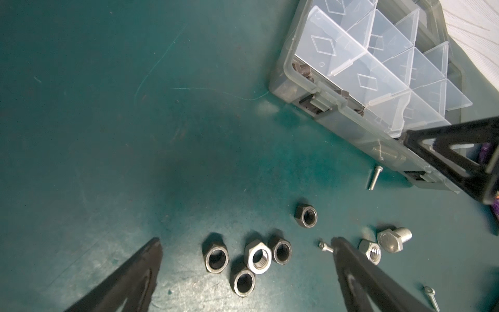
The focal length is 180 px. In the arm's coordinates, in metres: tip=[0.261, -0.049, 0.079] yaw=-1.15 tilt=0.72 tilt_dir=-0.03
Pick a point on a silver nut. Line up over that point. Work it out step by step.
Silver nut: at (257, 251)
Where the gripper would land: (216, 223)
Gap right in the picture ≈ 0.040 m
Gap up in the picture ≈ -0.027 m
Picture right, in the arm's axes = (cos(yaw), sin(yaw)) = (cos(-1.15), sin(-1.15)) = (0.408, -0.913)
Picture up, in the arm's axes = (-sin(yaw), cos(yaw)) = (0.913, 0.408)
Move = gap right * picture right + gap up * picture up = 0.040 * (0.408, -0.913) + (-0.027) * (0.913, 0.408) = (-0.008, -0.048) m
Goal = tip + move = (0.261, -0.049) + (-0.008, -0.048) = (0.253, -0.097) m
Length of the move = sqrt((-0.008)^2 + (-0.048)^2) = 0.049 m
Lined up before the move (within 0.02 m)? 0.049 >= 0.02, so no
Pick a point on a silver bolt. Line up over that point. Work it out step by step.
Silver bolt: at (378, 169)
Where the gripper would land: (216, 223)
Gap right in the picture ≈ 0.229 m
Gap up in the picture ≈ 0.051 m
Picture right, in the arm's axes = (cos(yaw), sin(yaw)) = (cos(-1.15), sin(-1.15)) = (0.408, -0.913)
Picture up, in the arm's axes = (-sin(yaw), cos(yaw)) = (0.913, 0.408)
Move = gap right * picture right + gap up * picture up = 0.229 * (0.408, -0.913) + 0.051 * (0.913, 0.408) = (0.140, -0.188) m
Goal = tip + move = (0.261, -0.049) + (0.140, -0.188) = (0.401, -0.237) m
Length of the move = sqrt(0.140^2 + (-0.188)^2) = 0.234 m
Lined up before the move (within 0.02 m)? 0.234 >= 0.02, so no
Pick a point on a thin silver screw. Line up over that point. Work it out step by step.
Thin silver screw: at (323, 246)
Where the gripper would land: (216, 223)
Gap right in the picture ≈ 0.124 m
Gap up in the picture ≈ -0.032 m
Picture right, in the arm's axes = (cos(yaw), sin(yaw)) = (cos(-1.15), sin(-1.15)) = (0.408, -0.913)
Picture up, in the arm's axes = (-sin(yaw), cos(yaw)) = (0.913, 0.408)
Move = gap right * picture right + gap up * picture up = 0.124 * (0.408, -0.913) + (-0.032) * (0.913, 0.408) = (0.021, -0.126) m
Goal = tip + move = (0.261, -0.049) + (0.021, -0.126) = (0.282, -0.175) m
Length of the move = sqrt(0.021^2 + (-0.126)^2) = 0.128 m
Lined up before the move (within 0.02 m)? 0.128 >= 0.02, so no
